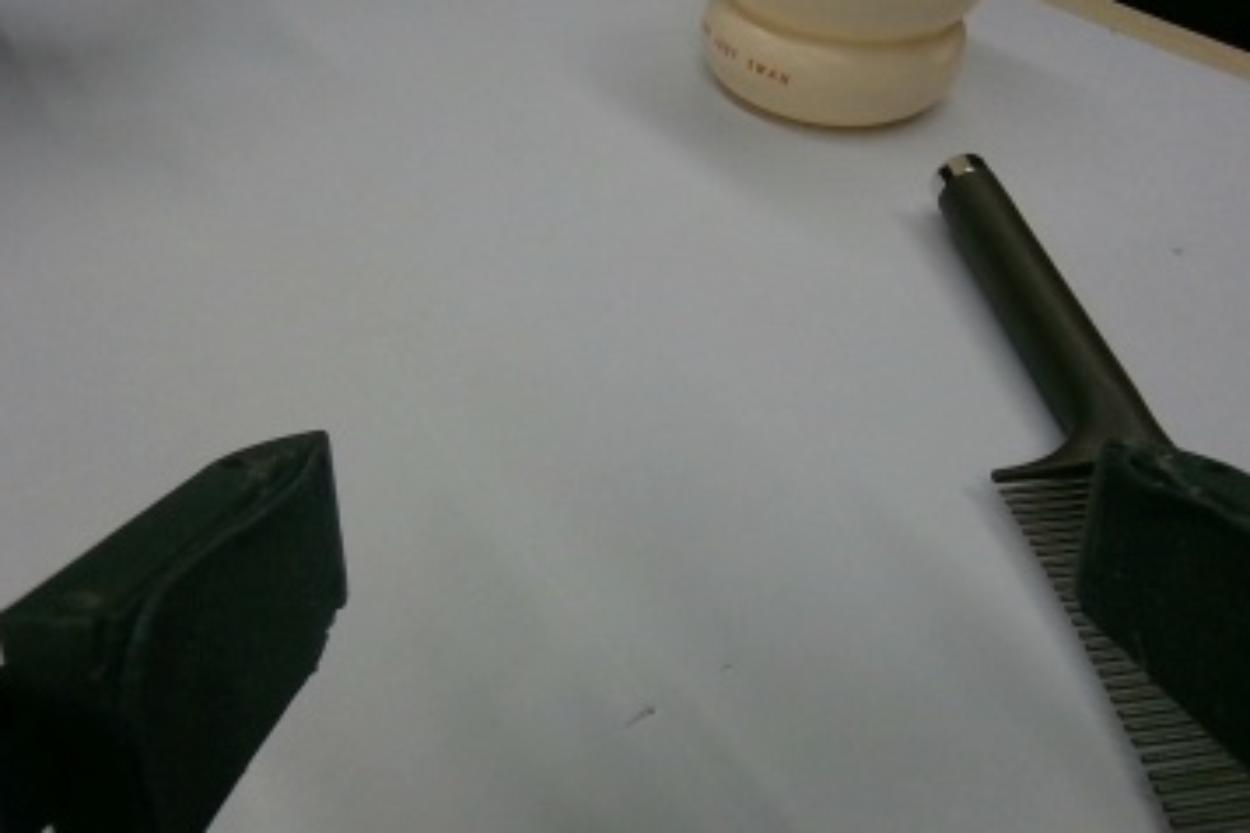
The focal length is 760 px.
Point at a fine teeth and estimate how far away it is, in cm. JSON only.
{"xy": [1111, 677], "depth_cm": 15.1}
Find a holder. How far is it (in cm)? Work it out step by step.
Pixel: (838, 54)
Opposite edges: (705, 61), (957, 61)
Apparent size = 957 - 705 = 252 px
Actual size ≈ 9.3 cm
Depth = focal length * actual size / apparent size = 760 * 9.3 / 252 = 28.0 cm
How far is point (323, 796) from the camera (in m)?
0.132
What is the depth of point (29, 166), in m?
0.253
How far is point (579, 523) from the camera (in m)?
0.171
